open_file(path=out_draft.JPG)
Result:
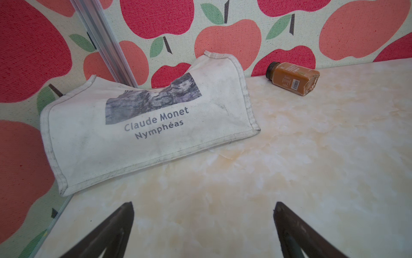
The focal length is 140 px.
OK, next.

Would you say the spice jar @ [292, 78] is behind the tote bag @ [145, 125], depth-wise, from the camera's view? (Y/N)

Y

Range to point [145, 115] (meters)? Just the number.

0.24

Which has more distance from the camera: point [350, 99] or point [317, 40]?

point [317, 40]

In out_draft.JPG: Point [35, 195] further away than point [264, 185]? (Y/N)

Y

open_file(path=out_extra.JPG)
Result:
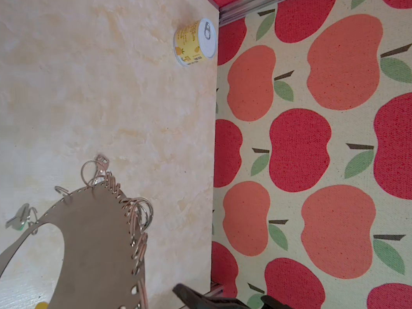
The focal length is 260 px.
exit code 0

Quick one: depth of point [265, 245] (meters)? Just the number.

0.71

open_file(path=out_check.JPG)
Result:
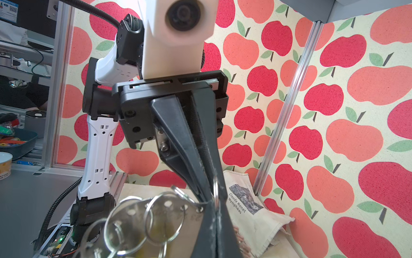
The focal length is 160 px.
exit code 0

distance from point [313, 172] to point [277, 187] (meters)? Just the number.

0.23

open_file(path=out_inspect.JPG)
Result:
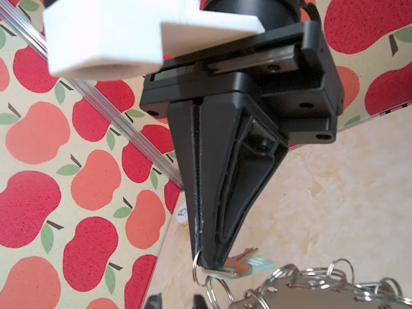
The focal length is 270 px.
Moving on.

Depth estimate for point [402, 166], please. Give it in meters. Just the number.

0.53

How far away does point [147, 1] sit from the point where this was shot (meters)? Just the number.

0.08

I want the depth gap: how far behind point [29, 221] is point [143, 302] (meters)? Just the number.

0.14

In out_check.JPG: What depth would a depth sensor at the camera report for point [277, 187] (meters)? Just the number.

0.87

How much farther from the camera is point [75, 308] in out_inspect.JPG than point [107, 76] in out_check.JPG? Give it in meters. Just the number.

0.31

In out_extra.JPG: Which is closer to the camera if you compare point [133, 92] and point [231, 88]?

point [133, 92]

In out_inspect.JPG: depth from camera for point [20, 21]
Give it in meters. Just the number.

0.72

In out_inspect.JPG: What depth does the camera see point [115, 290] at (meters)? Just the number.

0.74

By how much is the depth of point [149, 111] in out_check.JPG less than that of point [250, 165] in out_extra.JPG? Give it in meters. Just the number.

0.62

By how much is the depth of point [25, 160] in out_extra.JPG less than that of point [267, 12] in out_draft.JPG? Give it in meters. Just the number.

0.05

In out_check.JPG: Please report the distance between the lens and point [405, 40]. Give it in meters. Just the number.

0.48

